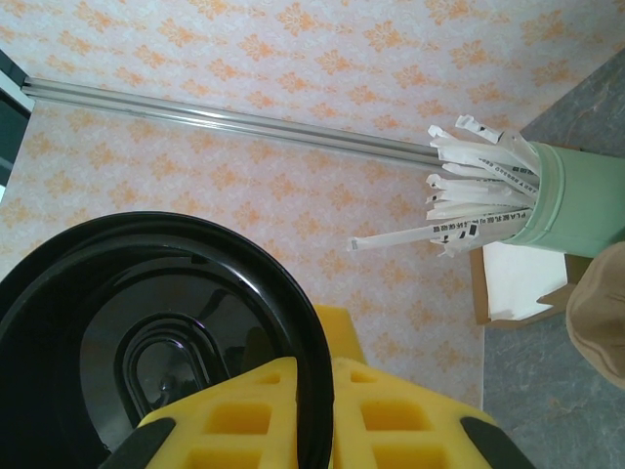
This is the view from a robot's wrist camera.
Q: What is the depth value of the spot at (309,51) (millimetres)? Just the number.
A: 580
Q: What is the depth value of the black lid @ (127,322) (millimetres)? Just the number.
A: 107
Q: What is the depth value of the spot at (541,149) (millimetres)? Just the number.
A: 350
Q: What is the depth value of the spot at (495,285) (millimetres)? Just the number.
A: 603
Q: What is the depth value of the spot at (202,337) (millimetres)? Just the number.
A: 108
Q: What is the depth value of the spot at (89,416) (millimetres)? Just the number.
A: 104
